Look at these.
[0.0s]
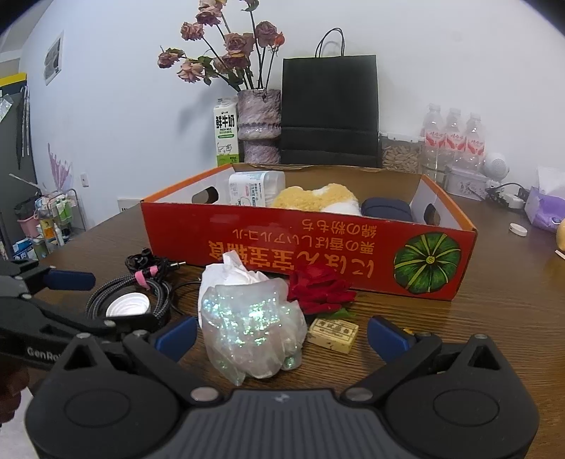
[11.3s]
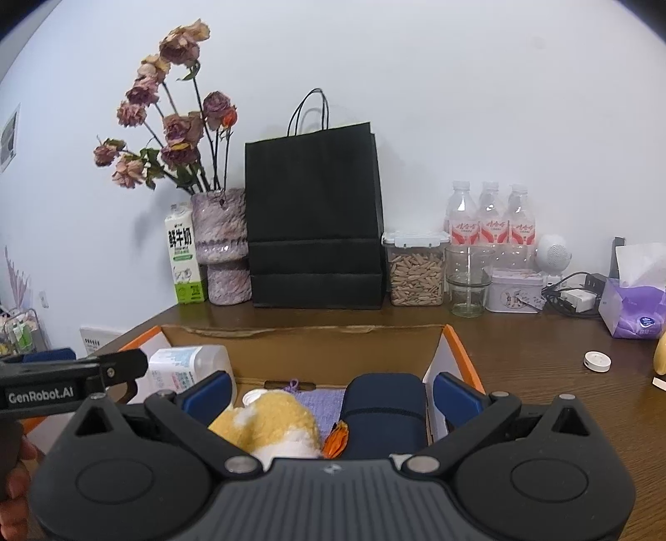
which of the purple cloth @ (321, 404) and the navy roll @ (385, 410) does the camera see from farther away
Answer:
The purple cloth
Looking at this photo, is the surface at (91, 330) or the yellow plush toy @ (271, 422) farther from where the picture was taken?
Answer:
The surface at (91, 330)
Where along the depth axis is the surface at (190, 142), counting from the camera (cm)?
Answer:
46.3 centimetres
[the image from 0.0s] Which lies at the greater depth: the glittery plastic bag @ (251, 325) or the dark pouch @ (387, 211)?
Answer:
The dark pouch
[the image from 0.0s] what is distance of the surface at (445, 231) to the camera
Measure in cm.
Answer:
17.7 centimetres
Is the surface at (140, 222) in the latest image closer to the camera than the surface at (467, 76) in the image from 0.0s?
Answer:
No
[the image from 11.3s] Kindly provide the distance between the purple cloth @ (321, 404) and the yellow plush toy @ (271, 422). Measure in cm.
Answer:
10.4 centimetres
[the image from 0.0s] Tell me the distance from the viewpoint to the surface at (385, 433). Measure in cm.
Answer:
4.1 centimetres
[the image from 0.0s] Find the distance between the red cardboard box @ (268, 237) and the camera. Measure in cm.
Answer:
22.6 centimetres
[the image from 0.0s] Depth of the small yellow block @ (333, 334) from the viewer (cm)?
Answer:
17.1 centimetres
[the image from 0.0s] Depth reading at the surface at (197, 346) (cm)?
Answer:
17.7 centimetres
